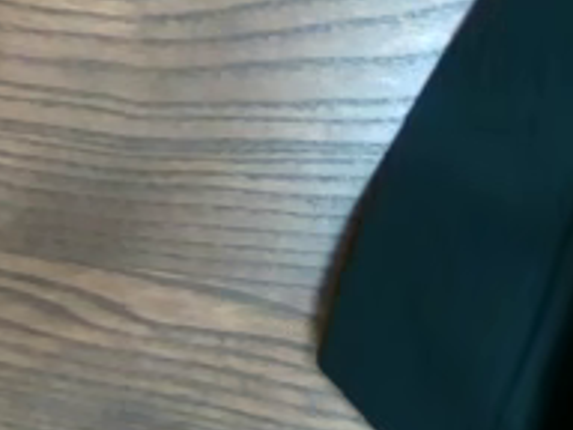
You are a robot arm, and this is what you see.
### how far away is the spot at (556,240) from the camera in this shot
Answer in meters.
That's 0.28 m.

### The spot at (356,22) — depth (meters)?
Depth: 0.29 m.

### Taking depth into account, what's the distance between the spot at (189,377) and the spot at (356,22) (meters)?
~0.12 m

### At what distance from the camera does the spot at (114,407) appear (meters)?
Around 0.29 m.

### Checking: how far is the spot at (425,216) from my camera right now (meters)?
About 0.29 m.

### Does the spot at (165,410) sit beyond the 0.6 m mark from the camera? Write 1 for yes and 0 for no.
0

### Please tell me the depth of the spot at (189,377) as seen from the camera. Answer in meters.
0.29 m or so.

### Checking: how far is the spot at (425,216) from the spot at (165,410) (meters)?
They're about 0.10 m apart.

